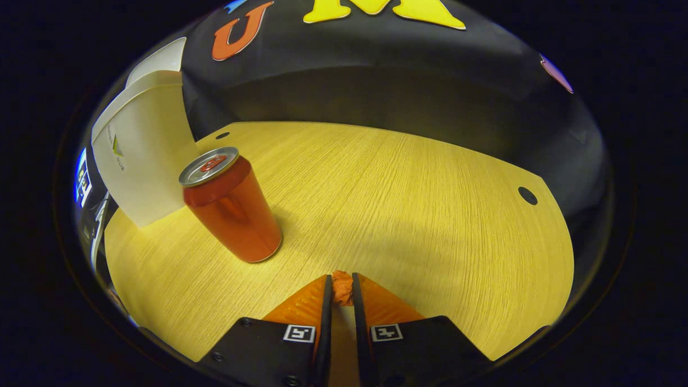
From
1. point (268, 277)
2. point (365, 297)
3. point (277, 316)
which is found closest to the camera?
point (277, 316)

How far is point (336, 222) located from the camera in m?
0.20

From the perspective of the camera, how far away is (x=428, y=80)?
0.27 meters

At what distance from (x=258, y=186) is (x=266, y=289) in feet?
0.35

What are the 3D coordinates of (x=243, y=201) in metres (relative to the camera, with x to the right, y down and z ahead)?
(-0.074, 0.006, 0.118)

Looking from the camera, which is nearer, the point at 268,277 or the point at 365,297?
the point at 365,297

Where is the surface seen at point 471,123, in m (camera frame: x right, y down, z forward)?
(0.285, -0.184, 0.299)

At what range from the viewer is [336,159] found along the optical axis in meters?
0.31

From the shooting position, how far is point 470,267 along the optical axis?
14.1cm

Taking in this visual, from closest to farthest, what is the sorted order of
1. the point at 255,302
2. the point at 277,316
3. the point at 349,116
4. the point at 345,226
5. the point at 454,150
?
the point at 277,316 < the point at 255,302 < the point at 345,226 < the point at 454,150 < the point at 349,116

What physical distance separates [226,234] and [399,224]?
0.574 feet

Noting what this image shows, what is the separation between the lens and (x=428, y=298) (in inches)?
4.87

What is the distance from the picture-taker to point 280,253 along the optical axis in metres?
0.17

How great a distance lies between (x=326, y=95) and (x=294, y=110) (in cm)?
11.7

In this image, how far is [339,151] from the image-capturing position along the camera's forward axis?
13.01 inches

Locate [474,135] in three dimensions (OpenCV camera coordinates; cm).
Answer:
(30.4, -15.9, 32.0)

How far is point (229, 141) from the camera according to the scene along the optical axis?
424 mm

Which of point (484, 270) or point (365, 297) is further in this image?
point (484, 270)

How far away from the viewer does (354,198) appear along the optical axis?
22.8cm

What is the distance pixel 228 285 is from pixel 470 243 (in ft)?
0.89

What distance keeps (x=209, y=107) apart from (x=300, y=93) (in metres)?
0.36

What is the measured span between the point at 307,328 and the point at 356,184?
211 millimetres

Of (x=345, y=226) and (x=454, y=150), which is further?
(x=454, y=150)
